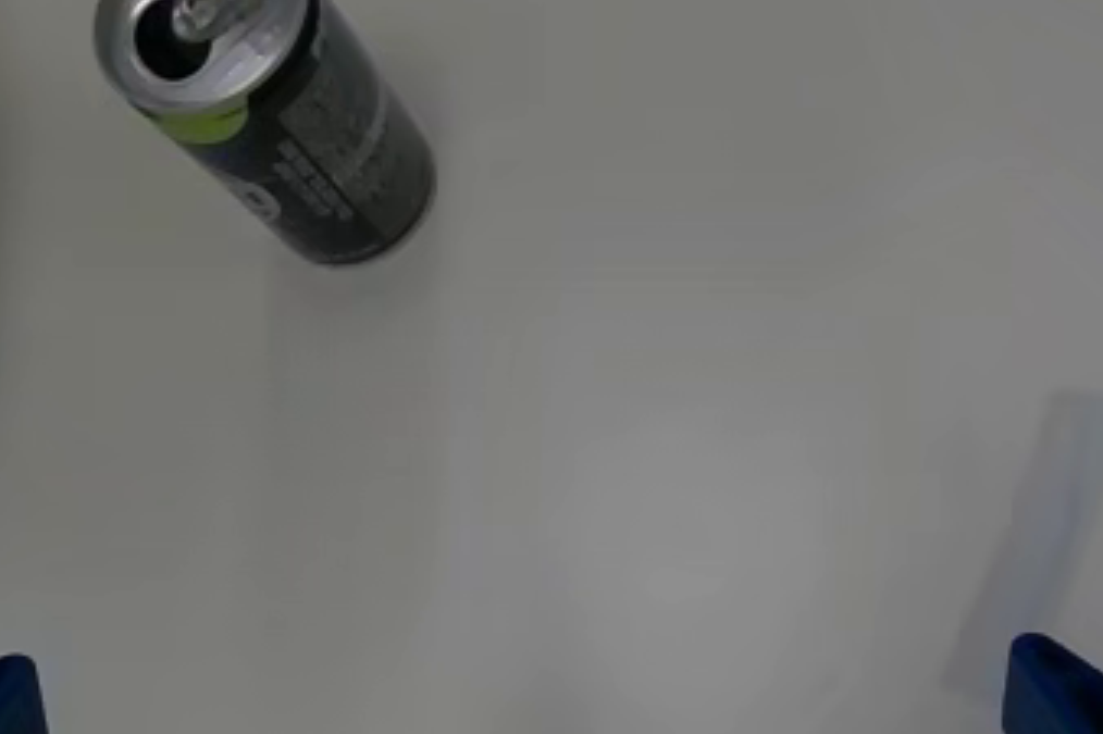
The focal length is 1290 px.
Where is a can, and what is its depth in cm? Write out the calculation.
Pixel: (233, 44)
Opposite edges: (200, 161), (341, 21)
Apparent size = sqrt((341 - 200)^2 + (161 - 21)^2) = 199 px
Physical size ≈ 4.7 cm
Distance = focal length * physical size / apparent size = 1290 * 4.7 / 199 = 30.5 cm
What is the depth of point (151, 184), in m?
0.40
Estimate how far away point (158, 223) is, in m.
0.40
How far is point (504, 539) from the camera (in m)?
0.35
